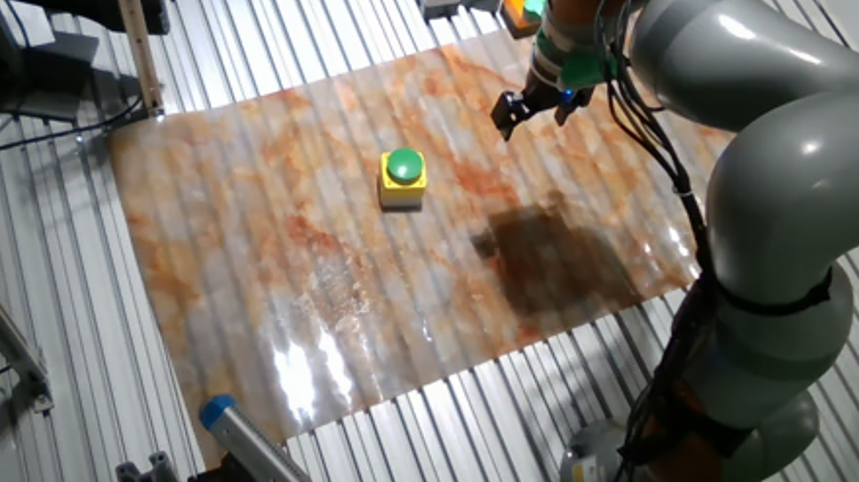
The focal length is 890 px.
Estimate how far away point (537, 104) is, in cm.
125.6
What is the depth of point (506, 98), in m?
1.240
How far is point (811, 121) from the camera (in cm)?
71.9
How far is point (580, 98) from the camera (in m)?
1.311
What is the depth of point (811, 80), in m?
0.792
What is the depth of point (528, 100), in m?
1.243
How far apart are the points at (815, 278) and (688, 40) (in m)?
0.249
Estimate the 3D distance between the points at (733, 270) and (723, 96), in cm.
17.0
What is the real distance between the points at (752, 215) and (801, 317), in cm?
13.9
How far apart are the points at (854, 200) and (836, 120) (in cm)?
6.8
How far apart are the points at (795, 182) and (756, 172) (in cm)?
3.1
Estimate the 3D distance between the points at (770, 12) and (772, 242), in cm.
24.2
